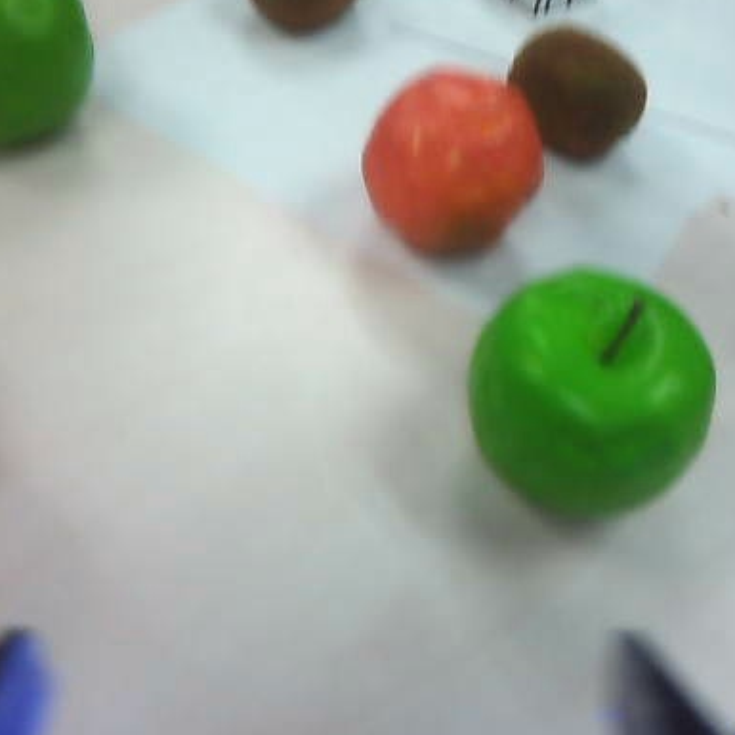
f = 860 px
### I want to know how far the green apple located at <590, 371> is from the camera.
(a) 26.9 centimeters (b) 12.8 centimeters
a

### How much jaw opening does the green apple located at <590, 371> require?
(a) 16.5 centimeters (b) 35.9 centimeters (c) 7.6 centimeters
c

